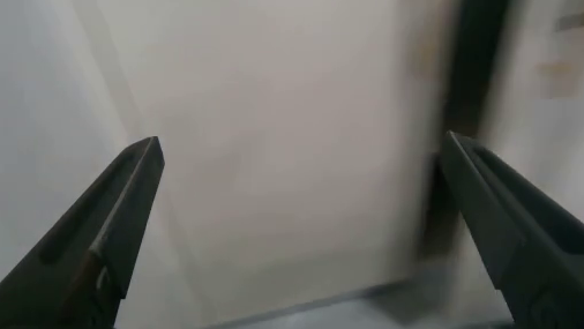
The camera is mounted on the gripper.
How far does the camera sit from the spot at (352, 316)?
77.8 cm
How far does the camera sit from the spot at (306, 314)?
78.6 cm
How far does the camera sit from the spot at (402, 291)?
81.9 cm
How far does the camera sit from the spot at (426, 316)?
76.9 cm
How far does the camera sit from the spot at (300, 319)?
77.8 cm
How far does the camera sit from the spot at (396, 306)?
79.2 cm
